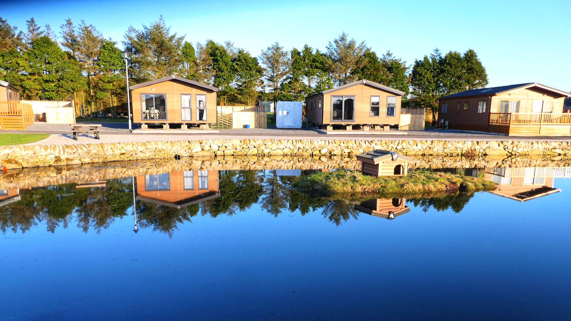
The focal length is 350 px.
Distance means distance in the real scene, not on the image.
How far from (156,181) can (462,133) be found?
22.1 m

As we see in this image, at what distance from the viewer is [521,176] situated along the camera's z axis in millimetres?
14604

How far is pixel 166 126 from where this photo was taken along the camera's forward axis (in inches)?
911

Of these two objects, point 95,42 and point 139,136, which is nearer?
point 139,136

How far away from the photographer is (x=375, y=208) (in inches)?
376

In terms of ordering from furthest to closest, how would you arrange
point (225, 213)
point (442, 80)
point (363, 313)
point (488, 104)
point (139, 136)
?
point (442, 80), point (488, 104), point (139, 136), point (225, 213), point (363, 313)

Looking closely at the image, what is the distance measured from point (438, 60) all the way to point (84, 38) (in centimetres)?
3959

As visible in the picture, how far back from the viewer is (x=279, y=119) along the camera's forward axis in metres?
29.4

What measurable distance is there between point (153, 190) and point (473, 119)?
84.4ft

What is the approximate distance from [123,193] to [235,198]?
135 inches

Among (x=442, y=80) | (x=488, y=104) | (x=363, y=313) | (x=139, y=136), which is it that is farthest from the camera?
(x=442, y=80)

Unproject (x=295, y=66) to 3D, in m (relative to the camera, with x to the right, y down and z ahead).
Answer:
(1.05, -10.04, 37.19)

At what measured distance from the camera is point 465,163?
17.3 meters

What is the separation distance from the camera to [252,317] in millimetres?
4593

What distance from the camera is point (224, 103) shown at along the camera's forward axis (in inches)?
1516

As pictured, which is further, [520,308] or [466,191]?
[466,191]

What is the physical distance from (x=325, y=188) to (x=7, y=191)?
390 inches

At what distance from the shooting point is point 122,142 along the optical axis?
17024 millimetres

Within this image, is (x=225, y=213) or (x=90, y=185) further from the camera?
(x=90, y=185)

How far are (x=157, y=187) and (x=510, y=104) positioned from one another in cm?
2572

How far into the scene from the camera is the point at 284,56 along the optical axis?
38.3 meters

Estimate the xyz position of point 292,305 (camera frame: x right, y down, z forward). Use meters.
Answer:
(0.10, 2.02, 4.87)

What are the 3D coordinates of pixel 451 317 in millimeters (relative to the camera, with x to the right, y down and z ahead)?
(2194, 2078, 4664)
